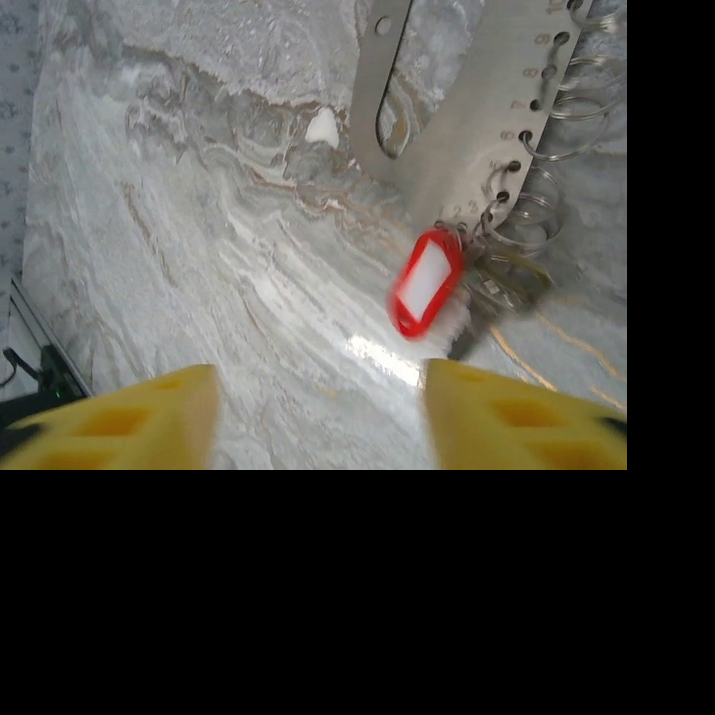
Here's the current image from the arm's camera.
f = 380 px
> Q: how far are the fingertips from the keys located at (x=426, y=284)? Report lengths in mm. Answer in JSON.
{"estimate_mm": 60}
